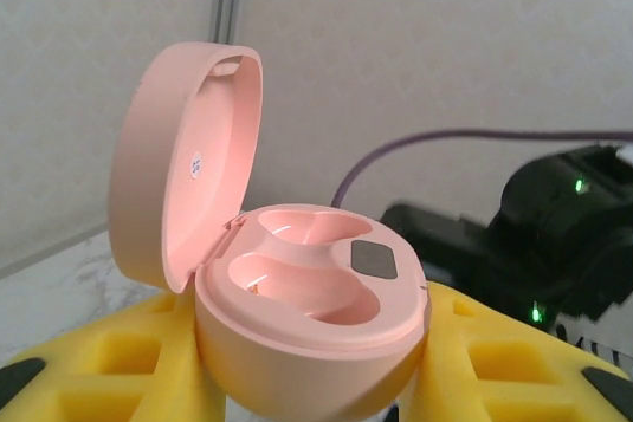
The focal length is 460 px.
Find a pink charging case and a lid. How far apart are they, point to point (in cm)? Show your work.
Pink charging case: at (311, 296), depth ≈ 7.8 cm
Lid: at (180, 199), depth ≈ 8.5 cm
Offset in the image plane ≈ 2.9 cm
Depth offset = 8.5 - 7.8 = 0.7 cm
Straight-line distance = √(offset in the image plane² + depth offset²) = √(2.9² + 0.7²) = 3.0 cm
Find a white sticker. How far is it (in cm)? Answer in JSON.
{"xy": [195, 167], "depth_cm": 9.1}
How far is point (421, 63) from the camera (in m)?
0.711
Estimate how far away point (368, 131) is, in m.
0.780
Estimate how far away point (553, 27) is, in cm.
62.1
